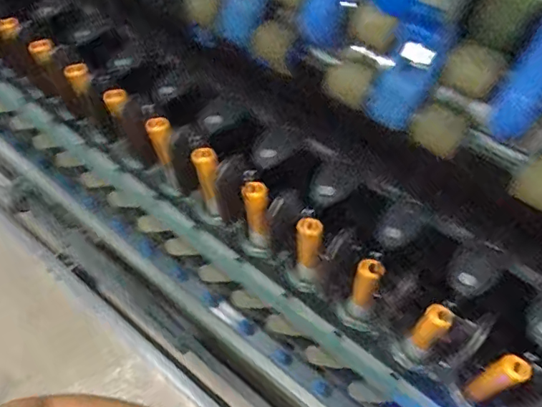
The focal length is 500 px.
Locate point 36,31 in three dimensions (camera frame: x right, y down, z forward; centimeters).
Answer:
(-30.4, -22.2, 64.7)

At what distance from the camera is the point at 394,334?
548mm

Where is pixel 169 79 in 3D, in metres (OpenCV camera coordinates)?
(-0.108, -0.132, 0.532)

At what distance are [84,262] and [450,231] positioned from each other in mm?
1141

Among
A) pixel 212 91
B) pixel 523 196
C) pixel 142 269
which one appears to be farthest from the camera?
pixel 142 269

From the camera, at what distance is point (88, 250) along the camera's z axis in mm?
1339

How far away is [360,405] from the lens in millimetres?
687

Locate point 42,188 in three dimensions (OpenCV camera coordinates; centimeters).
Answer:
(-50.4, -3.2, 110.2)

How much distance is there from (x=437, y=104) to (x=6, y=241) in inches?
67.26

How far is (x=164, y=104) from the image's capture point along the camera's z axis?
1.755 feet

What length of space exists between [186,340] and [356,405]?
0.539 m

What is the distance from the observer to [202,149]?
1.730ft

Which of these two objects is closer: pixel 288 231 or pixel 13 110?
pixel 288 231

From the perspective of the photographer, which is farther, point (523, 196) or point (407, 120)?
point (407, 120)

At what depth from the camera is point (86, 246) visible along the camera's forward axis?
133.5 cm

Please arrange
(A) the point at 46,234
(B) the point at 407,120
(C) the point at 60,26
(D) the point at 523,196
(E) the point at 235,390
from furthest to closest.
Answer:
(A) the point at 46,234 > (E) the point at 235,390 > (C) the point at 60,26 > (B) the point at 407,120 > (D) the point at 523,196

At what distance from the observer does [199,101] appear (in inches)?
20.50

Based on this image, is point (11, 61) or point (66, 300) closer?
point (11, 61)

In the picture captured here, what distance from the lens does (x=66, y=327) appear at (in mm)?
1425

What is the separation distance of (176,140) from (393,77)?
0.283m

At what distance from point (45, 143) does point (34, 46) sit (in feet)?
1.053

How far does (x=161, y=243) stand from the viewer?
32.63 inches

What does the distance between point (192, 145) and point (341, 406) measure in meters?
0.436
